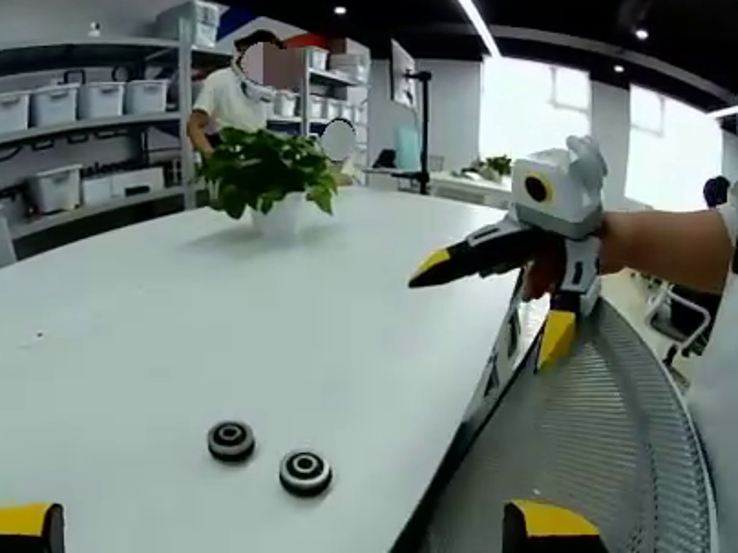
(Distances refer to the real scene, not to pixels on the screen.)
The distance separating the spot at pixel (145, 466) and the spot at pixel (251, 22) is roughly 4.33 m.
The photo places the spot at pixel (63, 168) at a depth of 1.73 m.
Between the spot at pixel (181, 338) and the spot at pixel (145, 466), the object deeper in the scene is the spot at pixel (181, 338).
The z-distance from the camera to the spot at pixel (209, 50) is 2.38 m.
In this image, the depth of the spot at pixel (251, 22) is roughly 3.34 m.
The photo places the spot at pixel (618, 196) at a depth of 4.61 m.
The estimated depth of the spot at pixel (371, 79) from the camera is 5.61 m.
